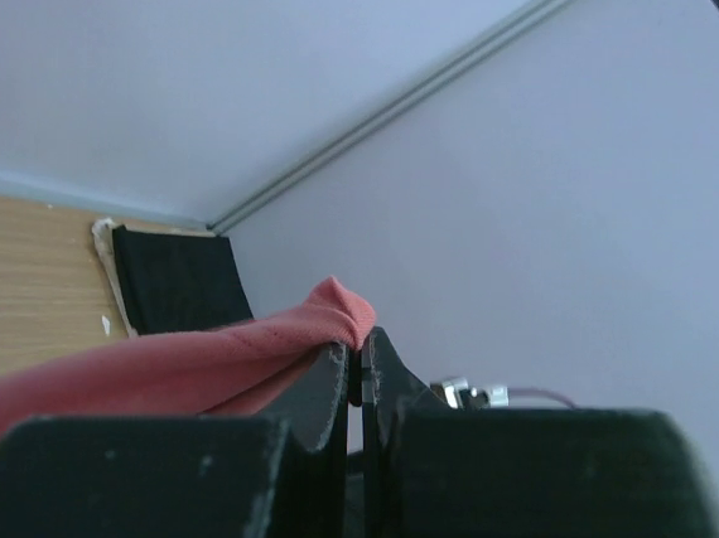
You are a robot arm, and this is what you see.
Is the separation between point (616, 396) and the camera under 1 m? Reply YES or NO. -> YES
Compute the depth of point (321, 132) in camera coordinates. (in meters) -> around 0.898 m
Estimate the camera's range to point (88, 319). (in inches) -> around 26.7 in
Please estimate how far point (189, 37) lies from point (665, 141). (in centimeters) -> around 67.4 cm
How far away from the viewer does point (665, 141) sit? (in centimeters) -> around 72.1 cm
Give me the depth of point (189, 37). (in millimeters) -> around 588 mm
